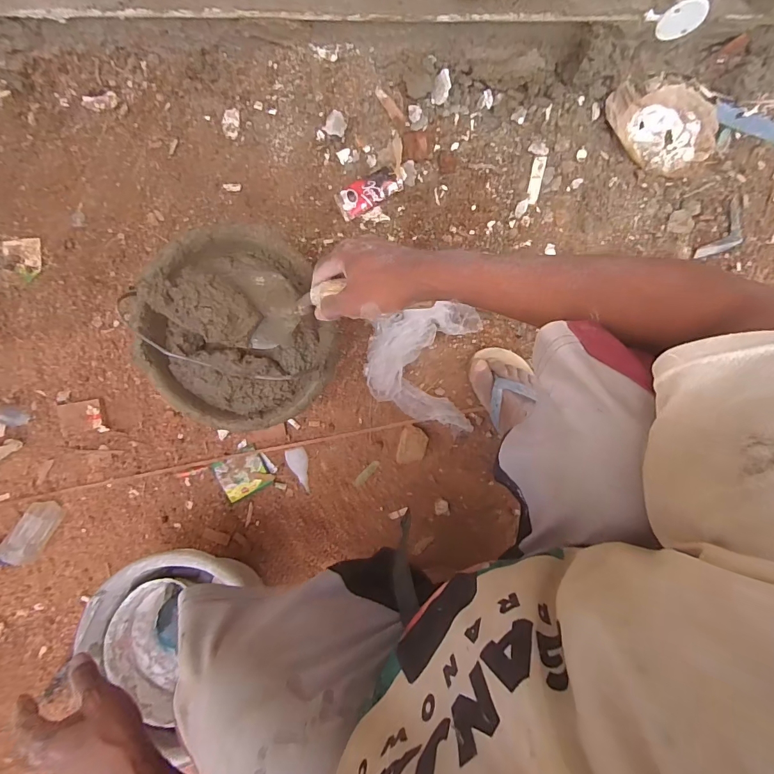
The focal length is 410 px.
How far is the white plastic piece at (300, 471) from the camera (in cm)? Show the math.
Opposite edges: (295, 447), (306, 492)
Actual size ≈ 8.0 cm
Size in pixels = √((306 − 295)² + (492 − 447)²) = 46 px
Distance = focal length × actual size / size in pixels = 410 × 8.0 / 46 = 71.3 cm
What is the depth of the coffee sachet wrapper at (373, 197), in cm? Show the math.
Opposite edges: (342, 215), (402, 178)
Actual size ≈ 11.5 cm
Size in pixels = √((402 − 342)² + (215 − 178)²) = 70 px
Distance = focal length × actual size / size in pixels = 410 × 11.5 / 70 = 67.4 cm
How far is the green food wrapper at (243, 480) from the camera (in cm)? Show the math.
Opposite edges: (217, 481), (267, 458)
Actual size ≈ 9.4 cm
Size in pixels = √((267 − 217)² + (481 − 458)²) = 55 px
Distance = focal length × actual size / size in pixels = 410 × 9.4 / 55 = 70.1 cm
